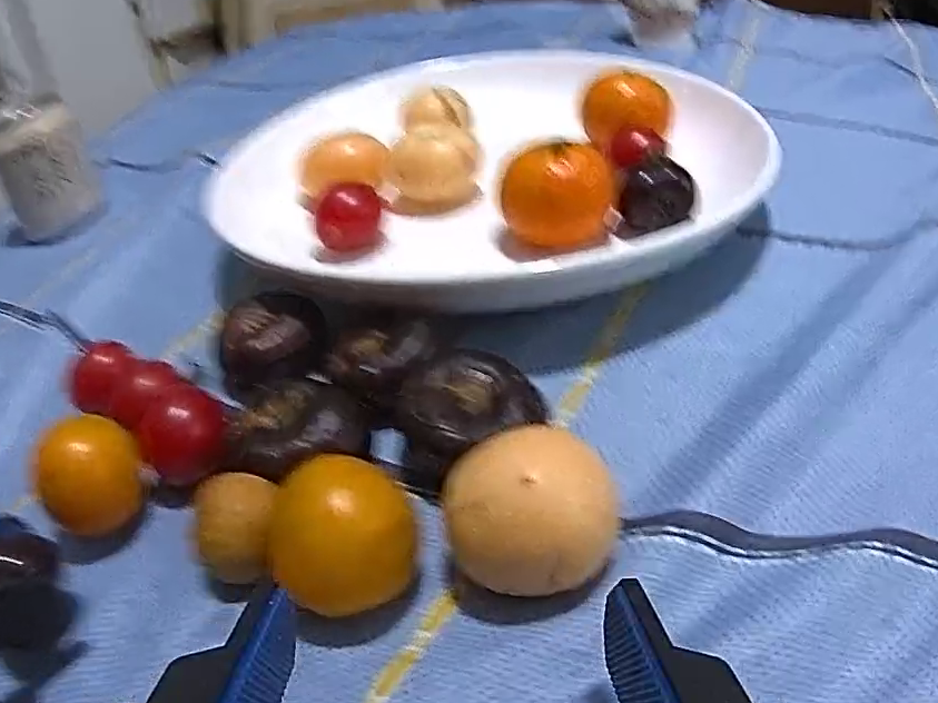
Question: Would moving the dark fruit at <655, 192> a bit to the right, as the camera sees it, bring it sideways closer to the orange at <339, 524>?
Answer: no

Question: When the orange at <339, 524> is pulled away from the round tan fruit at <532, 514>, which side of the orange at <339, 524> goes last, left or right?
Answer: right

